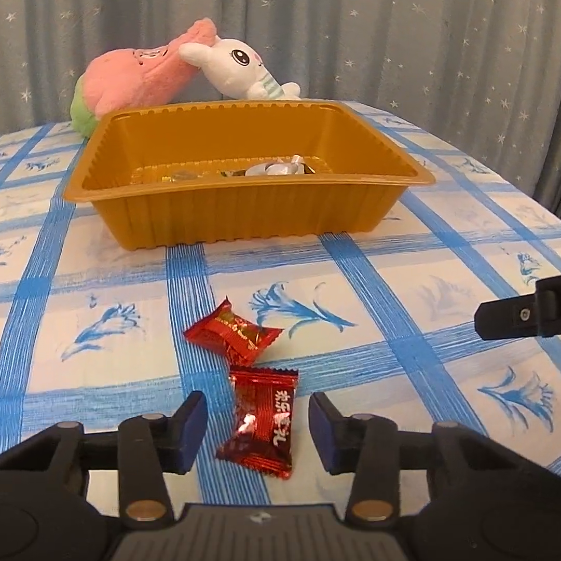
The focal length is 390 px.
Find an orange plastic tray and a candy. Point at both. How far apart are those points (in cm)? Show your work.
Orange plastic tray: pixel (196, 210), depth ≈ 26.1 cm
Candy: pixel (259, 442), depth ≈ 15.4 cm
Difference in the image plane ≈ 13.0 cm
Depth difference = 26.1 - 15.4 = 10.7 cm
Distance = sqrt(difference in the image plane^2 + depth difference^2) = sqrt(13.0^2 + 10.7^2) = 16.8 cm
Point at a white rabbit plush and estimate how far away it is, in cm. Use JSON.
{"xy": [231, 65], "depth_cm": 44.3}
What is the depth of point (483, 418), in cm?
18.0
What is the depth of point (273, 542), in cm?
5.3
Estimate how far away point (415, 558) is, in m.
0.047
